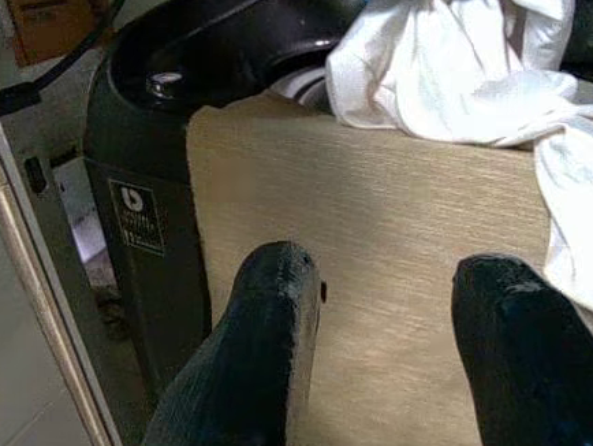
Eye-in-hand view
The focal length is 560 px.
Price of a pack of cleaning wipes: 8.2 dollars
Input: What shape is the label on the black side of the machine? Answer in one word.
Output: Rectangular
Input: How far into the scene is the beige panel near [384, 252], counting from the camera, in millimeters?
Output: 381
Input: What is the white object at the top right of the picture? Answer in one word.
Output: Cloth
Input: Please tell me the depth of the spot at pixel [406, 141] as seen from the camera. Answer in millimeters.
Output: 355
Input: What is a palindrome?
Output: A palindrome is a word or phrase that reads the same forwards and backwards, such as "level".
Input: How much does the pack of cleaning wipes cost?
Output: 8.2 dollars
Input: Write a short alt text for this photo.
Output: Gripper facing a black and beige appliance
